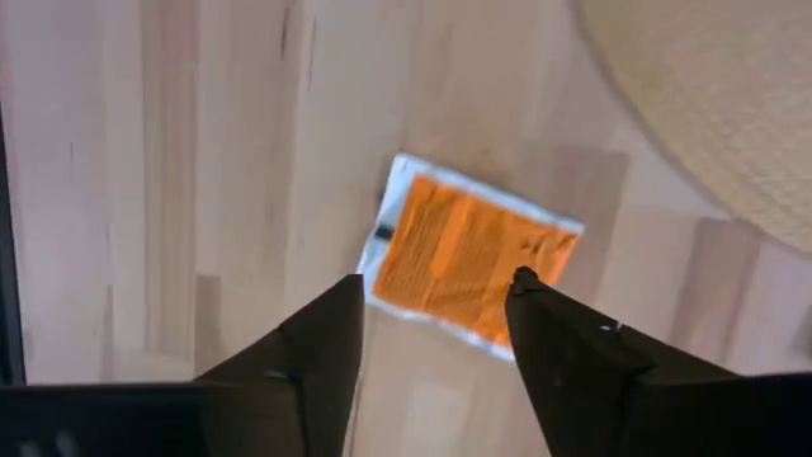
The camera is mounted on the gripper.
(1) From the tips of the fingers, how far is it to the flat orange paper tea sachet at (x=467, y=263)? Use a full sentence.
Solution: The flat orange paper tea sachet at (x=467, y=263) sits 61 mm from the gripper's fingertips.
